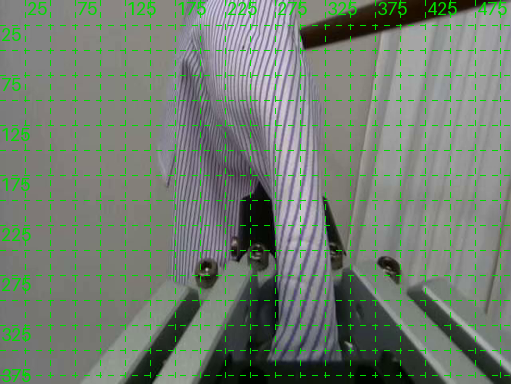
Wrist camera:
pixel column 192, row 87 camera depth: 15.1 centimeters.
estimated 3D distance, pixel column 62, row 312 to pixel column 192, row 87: 54.7 centimeters.
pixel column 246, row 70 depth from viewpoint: 11.4 centimeters.
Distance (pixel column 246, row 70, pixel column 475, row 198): 57.1 centimeters.
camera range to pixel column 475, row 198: 49.1 centimeters.
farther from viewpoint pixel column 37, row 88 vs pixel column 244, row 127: Pixel column 37, row 88.
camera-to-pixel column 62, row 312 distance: 51.1 centimeters.
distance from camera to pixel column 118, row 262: 53.9 centimeters.
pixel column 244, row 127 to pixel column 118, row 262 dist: 52.0 centimeters.
